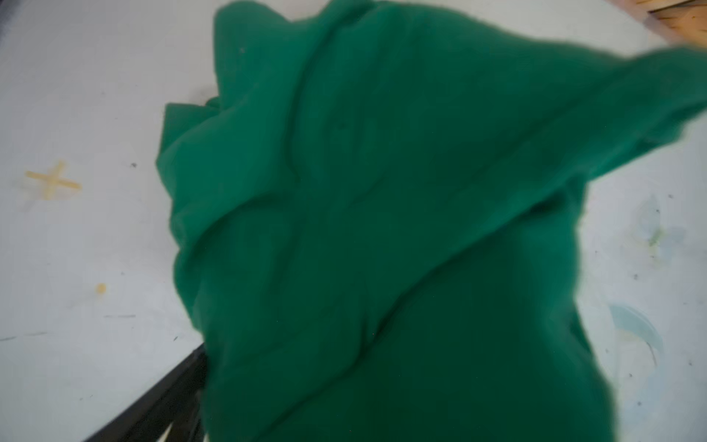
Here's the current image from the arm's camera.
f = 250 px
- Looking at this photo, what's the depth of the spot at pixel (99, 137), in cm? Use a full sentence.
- Along the camera's viewing axis, the spot at pixel (99, 137) is 12.3 cm out.
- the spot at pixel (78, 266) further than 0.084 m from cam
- yep
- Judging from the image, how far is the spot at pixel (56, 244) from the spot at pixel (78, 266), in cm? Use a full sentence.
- The vector from the spot at pixel (56, 244) to the spot at pixel (78, 266) has a length of 1.4 cm.
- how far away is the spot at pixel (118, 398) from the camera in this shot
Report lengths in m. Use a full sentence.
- Seen from the camera, the spot at pixel (118, 398) lies at a depth of 0.121 m.
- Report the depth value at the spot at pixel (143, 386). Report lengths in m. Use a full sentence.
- Looking through the camera, the spot at pixel (143, 386) is about 0.123 m away.
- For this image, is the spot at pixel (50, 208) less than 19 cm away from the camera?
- yep
